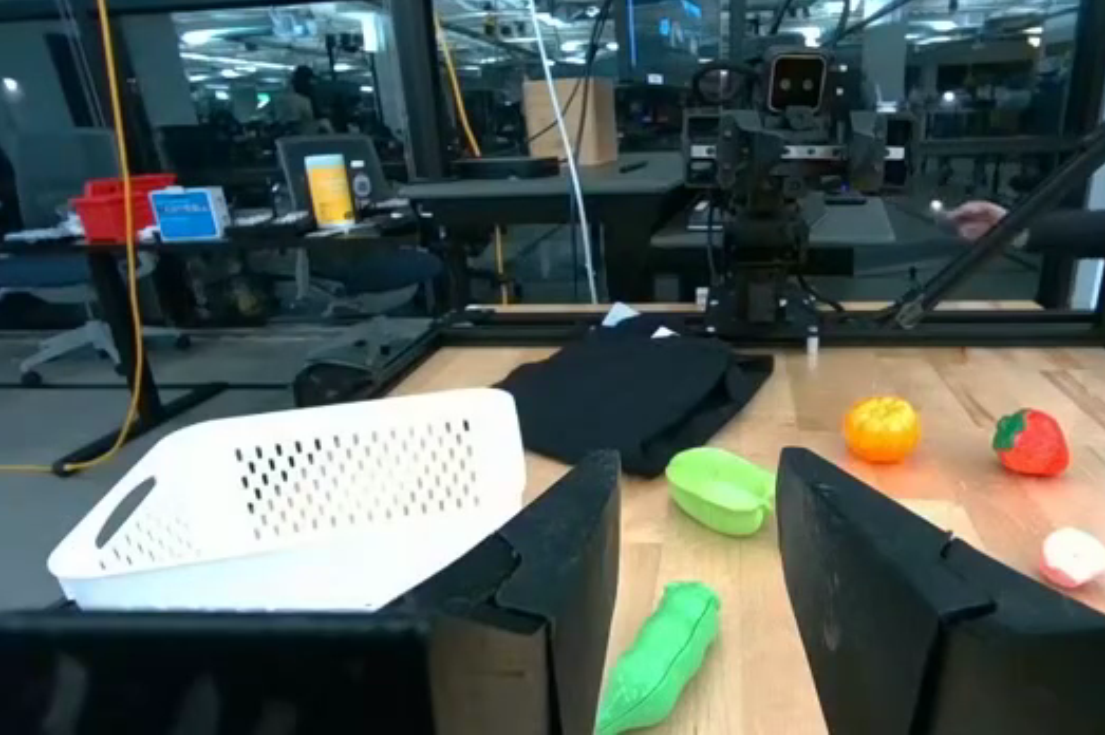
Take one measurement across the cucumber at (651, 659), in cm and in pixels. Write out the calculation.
True size ≈ 2.8 cm
Edges: (630, 645), (687, 682)
Size in the image = √((687 - 630)² + (682 - 645)²) = 68 px
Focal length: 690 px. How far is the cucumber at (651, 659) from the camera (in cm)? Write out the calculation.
Depth = focal length · true size / size in the image = 690 · 2.8 / 68 = 28.4 cm
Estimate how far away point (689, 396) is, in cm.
56.9
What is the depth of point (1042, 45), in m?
3.25
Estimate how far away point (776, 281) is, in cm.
72.0
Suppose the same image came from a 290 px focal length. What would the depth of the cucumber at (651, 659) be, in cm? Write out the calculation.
Depth = focal length · true size / size in the image = 290 · 2.8 / 68 = 11.9 cm
